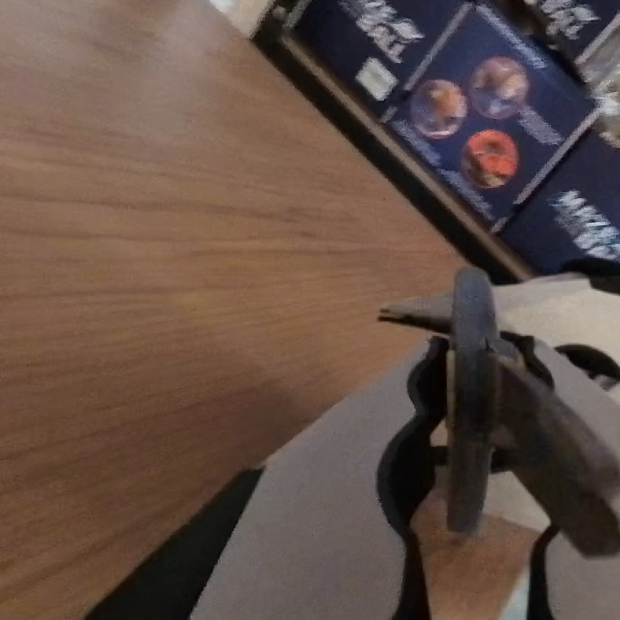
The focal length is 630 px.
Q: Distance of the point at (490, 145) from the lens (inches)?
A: About 29 inches.
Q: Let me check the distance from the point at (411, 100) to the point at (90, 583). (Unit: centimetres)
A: About 72 centimetres.
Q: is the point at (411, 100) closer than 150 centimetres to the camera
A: Yes.
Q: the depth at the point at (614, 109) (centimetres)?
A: About 154 centimetres.
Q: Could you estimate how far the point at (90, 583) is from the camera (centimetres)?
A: About 16 centimetres.
